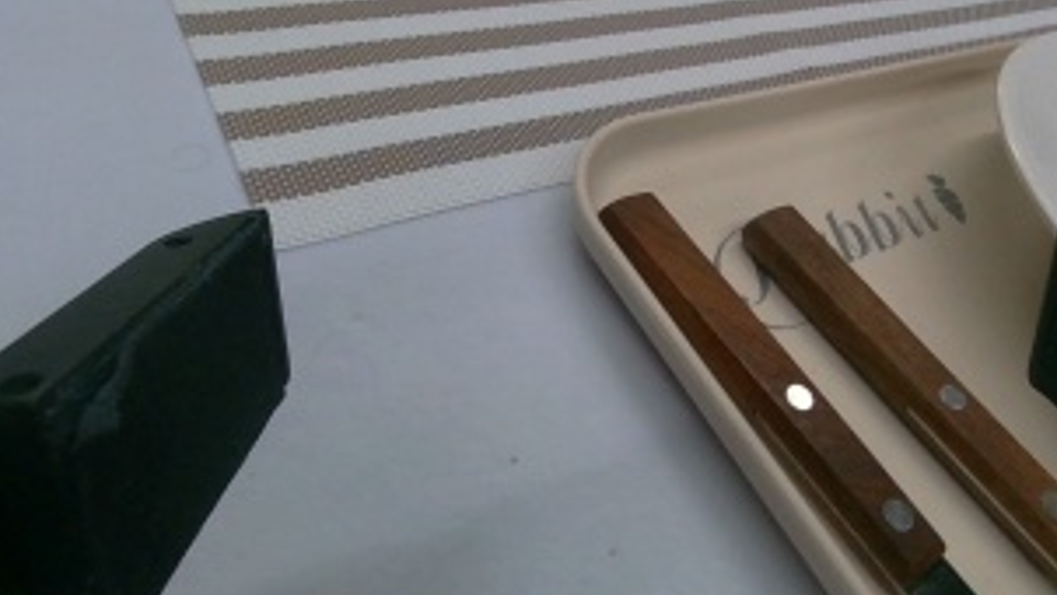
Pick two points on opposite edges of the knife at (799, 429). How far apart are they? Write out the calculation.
Actual span ≈ 1.5 cm
Opposite edges: (772, 452), (829, 405)
Span in pixels = √((829 − 772)² + (452 − 405)²) = 74 px
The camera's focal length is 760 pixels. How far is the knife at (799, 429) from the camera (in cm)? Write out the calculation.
Distance = focal length × actual span ÷ span in pixels = 760 × 1.5 ÷ 74 = 15.4 cm
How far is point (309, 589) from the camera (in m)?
0.12
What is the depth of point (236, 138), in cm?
18.8
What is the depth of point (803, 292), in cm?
18.4
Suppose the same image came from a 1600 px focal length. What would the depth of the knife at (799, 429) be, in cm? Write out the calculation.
Distance = focal length × actual span ÷ span in pixels = 1600 × 1.5 ÷ 74 = 32.4 cm
